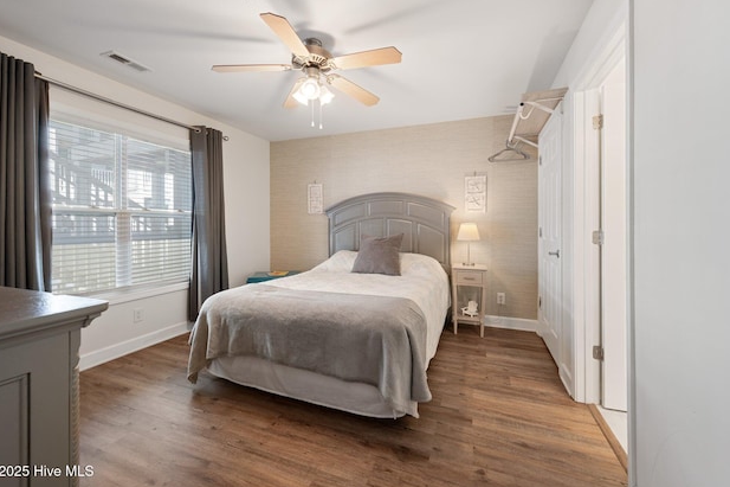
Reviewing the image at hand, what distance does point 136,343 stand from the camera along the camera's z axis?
289cm

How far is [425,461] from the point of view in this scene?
1.52 meters

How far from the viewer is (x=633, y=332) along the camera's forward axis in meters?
1.21

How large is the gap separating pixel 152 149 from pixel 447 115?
3.18m

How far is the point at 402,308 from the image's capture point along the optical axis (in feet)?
6.17

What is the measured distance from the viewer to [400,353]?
5.53 ft

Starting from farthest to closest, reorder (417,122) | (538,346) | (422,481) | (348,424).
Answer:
1. (417,122)
2. (538,346)
3. (348,424)
4. (422,481)

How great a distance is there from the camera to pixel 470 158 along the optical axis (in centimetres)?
356

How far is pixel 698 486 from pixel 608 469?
734 mm

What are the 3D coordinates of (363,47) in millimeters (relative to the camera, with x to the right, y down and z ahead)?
(-9, -1421, 2185)

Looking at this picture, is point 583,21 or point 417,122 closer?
point 583,21

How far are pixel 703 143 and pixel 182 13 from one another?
2524 millimetres

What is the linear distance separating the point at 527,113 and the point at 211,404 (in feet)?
10.5

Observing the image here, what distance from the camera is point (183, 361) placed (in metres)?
2.66

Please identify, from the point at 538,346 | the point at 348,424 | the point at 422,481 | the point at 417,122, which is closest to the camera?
the point at 422,481

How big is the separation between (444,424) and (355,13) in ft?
8.26

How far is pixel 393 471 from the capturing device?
1.47 m

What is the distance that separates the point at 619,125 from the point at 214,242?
3.74 meters

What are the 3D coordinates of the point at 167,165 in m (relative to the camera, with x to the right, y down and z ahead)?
(-2.10, -0.83, 3.20)

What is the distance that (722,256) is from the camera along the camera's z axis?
782mm

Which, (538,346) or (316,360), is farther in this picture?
(538,346)

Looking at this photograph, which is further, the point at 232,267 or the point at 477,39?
the point at 232,267

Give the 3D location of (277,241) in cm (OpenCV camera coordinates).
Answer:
(-134, -4, 463)
